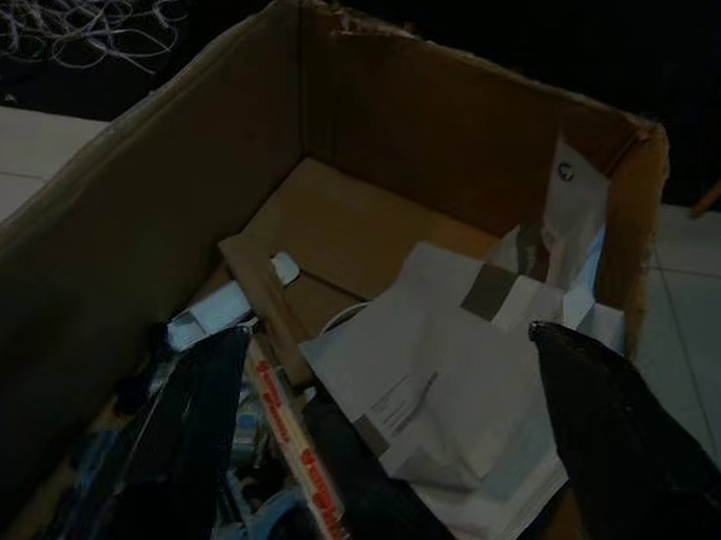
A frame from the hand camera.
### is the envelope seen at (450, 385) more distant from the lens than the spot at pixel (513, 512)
yep

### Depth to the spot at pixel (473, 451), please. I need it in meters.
approx. 0.245 meters

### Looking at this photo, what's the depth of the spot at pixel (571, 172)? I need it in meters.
approx. 0.314 meters

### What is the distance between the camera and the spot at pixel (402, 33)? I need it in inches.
approx. 15.1 inches

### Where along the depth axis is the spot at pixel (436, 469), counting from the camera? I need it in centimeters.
approx. 26.0 centimeters

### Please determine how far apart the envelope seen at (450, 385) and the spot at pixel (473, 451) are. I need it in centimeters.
approx. 4.9 centimeters

